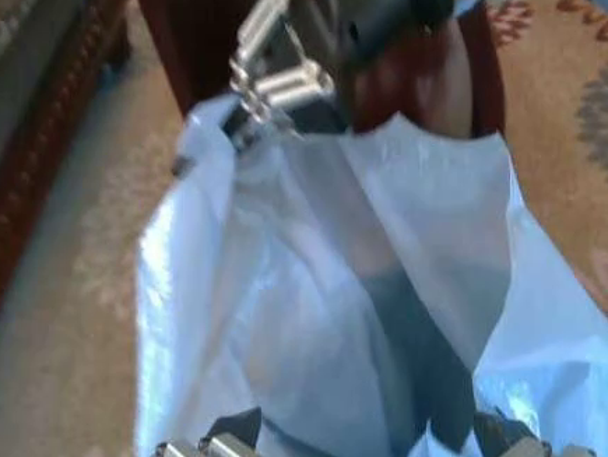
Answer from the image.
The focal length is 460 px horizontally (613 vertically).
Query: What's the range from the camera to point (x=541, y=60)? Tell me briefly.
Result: The distance from the camera to point (x=541, y=60) is 86.1 cm.
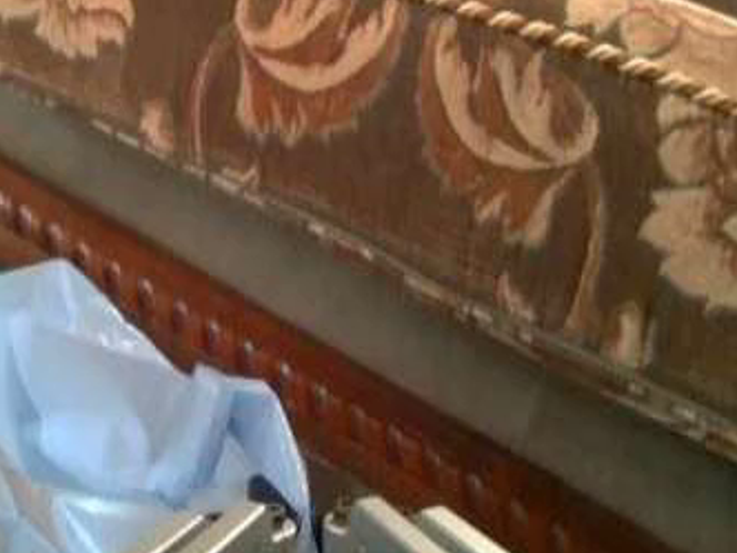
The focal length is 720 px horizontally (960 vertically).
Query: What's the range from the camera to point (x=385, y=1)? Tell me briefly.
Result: The distance from the camera to point (x=385, y=1) is 56.3 cm.
